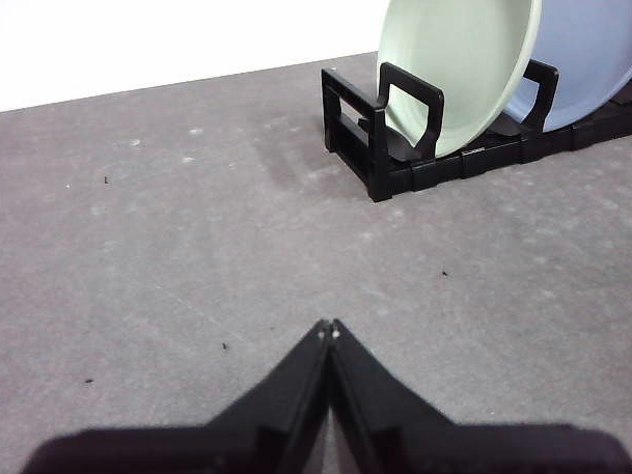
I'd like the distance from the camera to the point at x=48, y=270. 33.9 cm
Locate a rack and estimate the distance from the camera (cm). x=403, y=163, 38.9 cm
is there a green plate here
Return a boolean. True
